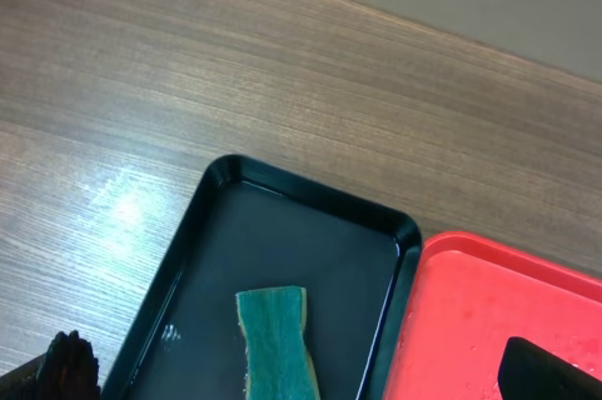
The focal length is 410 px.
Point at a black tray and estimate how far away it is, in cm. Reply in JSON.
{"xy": [277, 230], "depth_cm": 35.9}
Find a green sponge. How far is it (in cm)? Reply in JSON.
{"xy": [282, 391], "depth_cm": 29.3}
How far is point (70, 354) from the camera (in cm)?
8.8
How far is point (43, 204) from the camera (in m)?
0.356
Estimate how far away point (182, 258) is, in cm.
33.7
